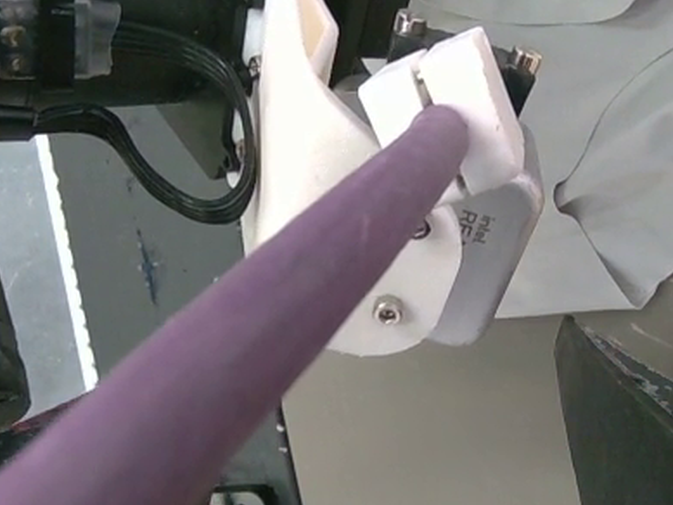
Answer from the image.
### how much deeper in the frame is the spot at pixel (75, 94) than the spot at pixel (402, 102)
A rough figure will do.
by 0.04 m

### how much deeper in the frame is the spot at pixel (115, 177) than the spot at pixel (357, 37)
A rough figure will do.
by 0.22 m

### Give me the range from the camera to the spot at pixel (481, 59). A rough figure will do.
It's 0.09 m away.

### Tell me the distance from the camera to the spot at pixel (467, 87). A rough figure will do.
0.09 m or so.

